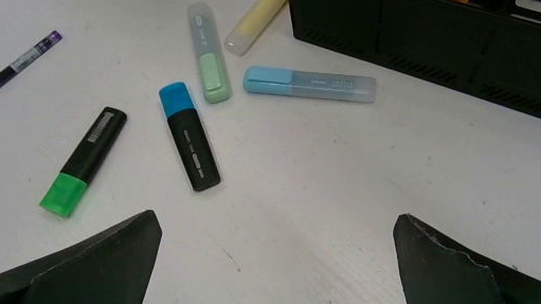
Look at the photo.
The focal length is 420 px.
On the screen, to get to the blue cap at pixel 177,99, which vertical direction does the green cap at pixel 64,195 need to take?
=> Up.
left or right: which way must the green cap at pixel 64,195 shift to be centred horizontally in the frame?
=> Right.
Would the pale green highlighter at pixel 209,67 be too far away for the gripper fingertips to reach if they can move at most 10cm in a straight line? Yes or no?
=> Yes.
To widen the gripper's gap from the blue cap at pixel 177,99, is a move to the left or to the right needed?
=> Right.
